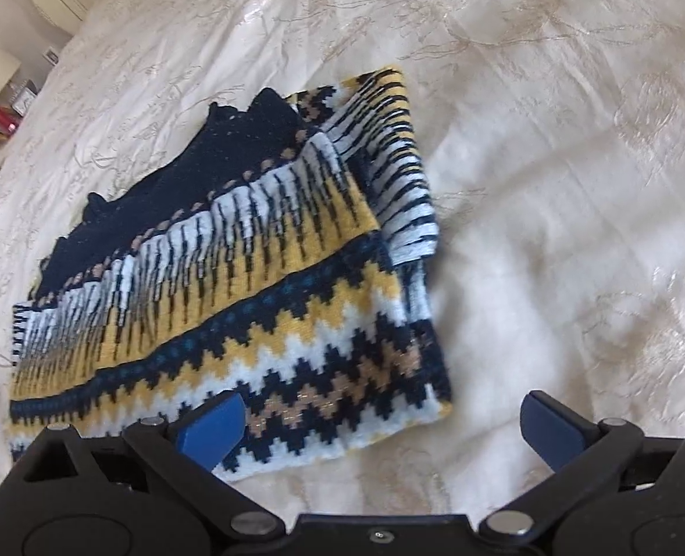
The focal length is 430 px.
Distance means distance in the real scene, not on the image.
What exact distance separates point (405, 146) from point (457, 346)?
0.350 ft

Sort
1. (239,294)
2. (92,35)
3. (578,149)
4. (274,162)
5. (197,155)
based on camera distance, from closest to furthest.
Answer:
(578,149) < (239,294) < (274,162) < (197,155) < (92,35)

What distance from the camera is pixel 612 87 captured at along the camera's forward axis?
0.566 ft

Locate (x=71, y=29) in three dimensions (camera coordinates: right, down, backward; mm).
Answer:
(-1108, -994, -1266)

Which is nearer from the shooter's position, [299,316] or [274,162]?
[299,316]

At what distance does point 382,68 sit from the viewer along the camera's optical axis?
0.266 metres

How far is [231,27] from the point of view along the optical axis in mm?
420

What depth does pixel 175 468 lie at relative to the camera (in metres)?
0.070

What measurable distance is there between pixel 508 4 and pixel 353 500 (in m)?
0.300

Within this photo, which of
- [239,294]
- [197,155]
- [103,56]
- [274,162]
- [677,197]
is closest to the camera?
[677,197]

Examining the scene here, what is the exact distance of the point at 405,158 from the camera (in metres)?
0.212

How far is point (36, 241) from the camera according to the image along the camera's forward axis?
43.8 centimetres

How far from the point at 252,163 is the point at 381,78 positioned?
0.100m

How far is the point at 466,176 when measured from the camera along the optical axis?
0.205 meters

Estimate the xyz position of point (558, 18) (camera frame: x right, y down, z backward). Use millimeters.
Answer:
(122, -155, -197)

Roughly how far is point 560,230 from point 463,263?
46 millimetres

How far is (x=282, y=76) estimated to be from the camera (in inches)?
12.65

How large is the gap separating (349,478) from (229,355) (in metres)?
0.087

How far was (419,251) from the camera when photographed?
0.189 meters

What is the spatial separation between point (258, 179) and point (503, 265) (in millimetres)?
160

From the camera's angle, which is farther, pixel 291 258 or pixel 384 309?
pixel 291 258

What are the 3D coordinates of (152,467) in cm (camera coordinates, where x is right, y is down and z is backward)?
(-3.6, 3.4, -6.9)

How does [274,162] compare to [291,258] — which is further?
[274,162]
